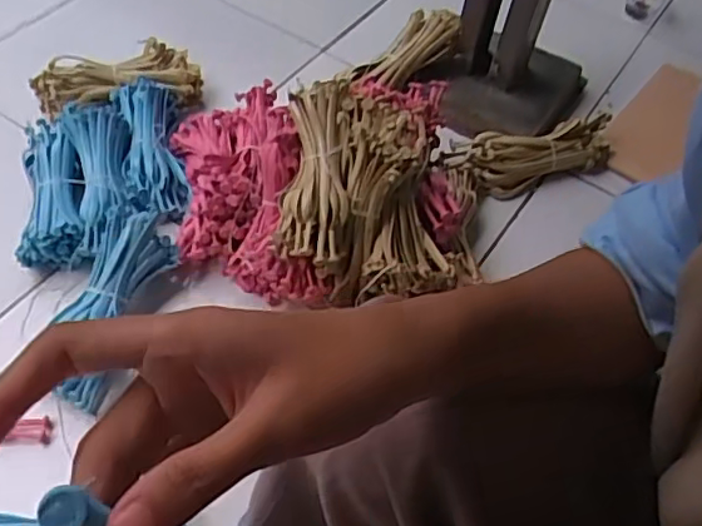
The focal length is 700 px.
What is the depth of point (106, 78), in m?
0.942
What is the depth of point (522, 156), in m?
0.922
